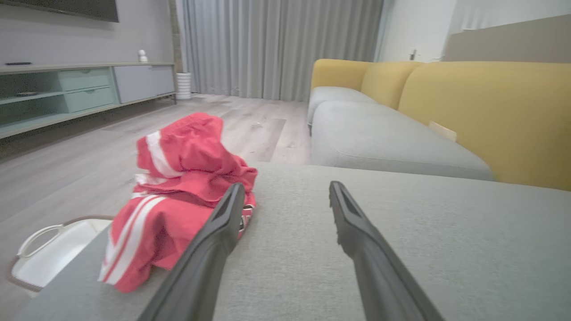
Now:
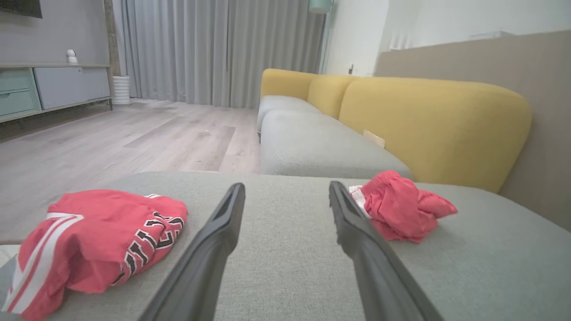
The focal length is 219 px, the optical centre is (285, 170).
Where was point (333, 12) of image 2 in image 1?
out of view
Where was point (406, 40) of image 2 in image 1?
[483, 19]
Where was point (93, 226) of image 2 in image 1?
[177, 205]
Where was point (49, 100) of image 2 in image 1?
[125, 96]
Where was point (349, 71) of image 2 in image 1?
[411, 57]
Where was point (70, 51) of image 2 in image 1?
[141, 51]
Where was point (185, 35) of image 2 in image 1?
[239, 31]
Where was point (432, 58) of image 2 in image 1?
[519, 38]
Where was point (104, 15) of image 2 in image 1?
[169, 17]
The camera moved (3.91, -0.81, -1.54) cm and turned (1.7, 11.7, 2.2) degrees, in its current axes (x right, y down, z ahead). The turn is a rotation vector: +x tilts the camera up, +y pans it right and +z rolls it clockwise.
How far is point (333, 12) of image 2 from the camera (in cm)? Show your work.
Same point in image 1: out of view, so can't triangulate
Estimated depth ≈ 307.8 cm
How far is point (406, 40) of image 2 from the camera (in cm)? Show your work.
Same point in image 1: (483, 19)
Lens distortion: too large to triangulate
Estimated depth ≈ 177.8 cm
